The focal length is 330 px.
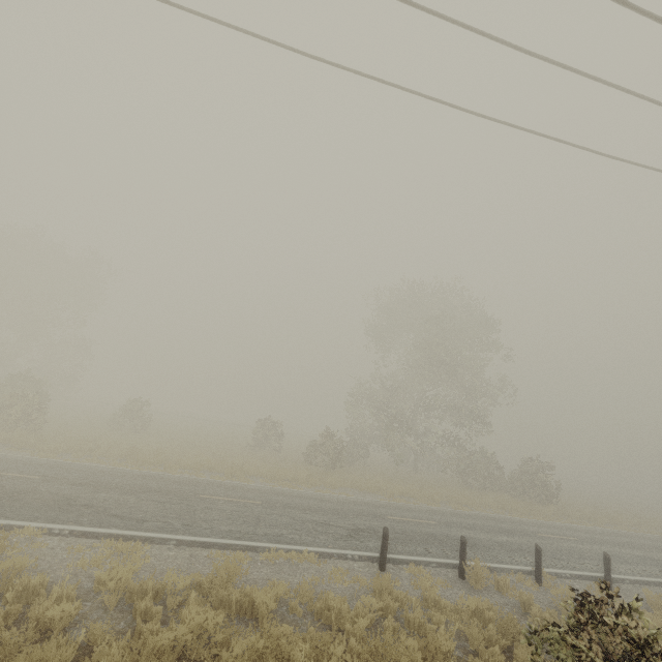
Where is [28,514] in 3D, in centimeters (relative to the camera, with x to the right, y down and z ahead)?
(-761, 462, 832)

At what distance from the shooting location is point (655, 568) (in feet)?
42.7

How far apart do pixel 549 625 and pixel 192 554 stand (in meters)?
7.41

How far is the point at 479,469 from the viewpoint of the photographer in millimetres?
26812

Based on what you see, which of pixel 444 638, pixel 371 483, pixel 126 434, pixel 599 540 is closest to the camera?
pixel 444 638

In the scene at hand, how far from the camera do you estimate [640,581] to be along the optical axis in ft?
37.6

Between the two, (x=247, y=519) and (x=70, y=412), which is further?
(x=70, y=412)

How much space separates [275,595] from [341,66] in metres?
11.2

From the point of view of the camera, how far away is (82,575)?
6.48 metres

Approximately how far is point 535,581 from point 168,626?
10.2m

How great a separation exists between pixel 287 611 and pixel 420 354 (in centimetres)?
2454

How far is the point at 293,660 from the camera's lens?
5.09 metres

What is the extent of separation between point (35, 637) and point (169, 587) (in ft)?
5.91

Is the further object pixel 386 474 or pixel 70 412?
pixel 70 412

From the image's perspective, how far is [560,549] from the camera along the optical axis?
13211 mm

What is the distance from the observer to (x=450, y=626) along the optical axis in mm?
6918

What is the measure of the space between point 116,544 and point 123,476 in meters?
6.21

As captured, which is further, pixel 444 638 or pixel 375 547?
pixel 375 547

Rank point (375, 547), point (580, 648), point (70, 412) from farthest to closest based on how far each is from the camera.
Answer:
point (70, 412) > point (375, 547) > point (580, 648)

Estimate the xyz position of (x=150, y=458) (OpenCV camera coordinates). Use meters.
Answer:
(-9.72, 6.88, 17.83)

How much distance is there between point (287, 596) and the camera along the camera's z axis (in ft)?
22.5

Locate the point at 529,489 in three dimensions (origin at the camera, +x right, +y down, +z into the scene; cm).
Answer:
(1605, 1287, 2683)
